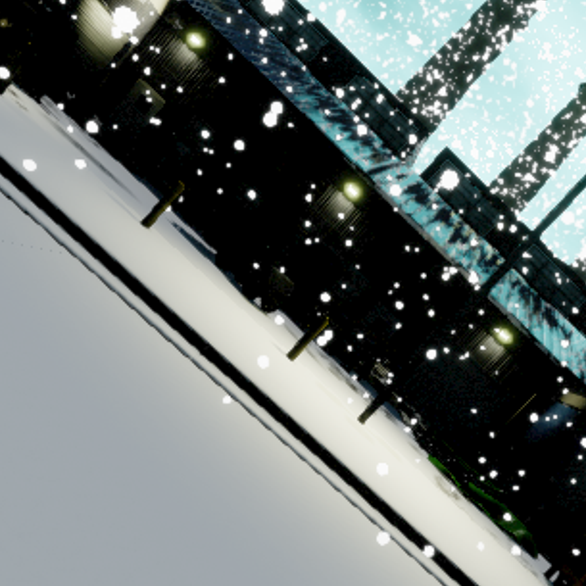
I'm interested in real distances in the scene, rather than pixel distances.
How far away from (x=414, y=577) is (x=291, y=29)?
97.5 feet

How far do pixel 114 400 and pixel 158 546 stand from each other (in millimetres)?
1788

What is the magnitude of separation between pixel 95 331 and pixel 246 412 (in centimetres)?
242

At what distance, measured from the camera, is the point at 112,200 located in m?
13.3

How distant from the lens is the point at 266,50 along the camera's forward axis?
2594cm

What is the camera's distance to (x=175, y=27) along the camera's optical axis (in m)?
29.6

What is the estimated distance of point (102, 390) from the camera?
5.43 metres

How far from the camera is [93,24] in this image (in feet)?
88.2

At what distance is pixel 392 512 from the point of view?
8376mm

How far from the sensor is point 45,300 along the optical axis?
634 centimetres

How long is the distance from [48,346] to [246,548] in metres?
2.38

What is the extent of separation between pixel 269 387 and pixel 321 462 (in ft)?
4.65

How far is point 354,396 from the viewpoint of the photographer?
1760 centimetres

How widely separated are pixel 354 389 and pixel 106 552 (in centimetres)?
1621

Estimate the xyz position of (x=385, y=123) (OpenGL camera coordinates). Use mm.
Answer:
(4757, 8101, -31595)

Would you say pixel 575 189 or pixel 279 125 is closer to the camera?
pixel 575 189

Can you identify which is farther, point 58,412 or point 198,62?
point 198,62

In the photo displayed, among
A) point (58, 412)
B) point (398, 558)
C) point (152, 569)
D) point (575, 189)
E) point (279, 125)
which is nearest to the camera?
point (152, 569)

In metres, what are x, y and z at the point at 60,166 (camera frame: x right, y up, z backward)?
(-4.06, 2.14, -12.11)

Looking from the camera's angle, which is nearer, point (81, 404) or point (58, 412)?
point (58, 412)

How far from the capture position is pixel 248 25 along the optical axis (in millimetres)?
27131

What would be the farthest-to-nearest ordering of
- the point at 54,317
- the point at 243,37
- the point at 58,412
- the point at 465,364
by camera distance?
the point at 465,364
the point at 243,37
the point at 54,317
the point at 58,412

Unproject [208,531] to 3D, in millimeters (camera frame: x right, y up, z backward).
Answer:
(-624, -1808, -4522)
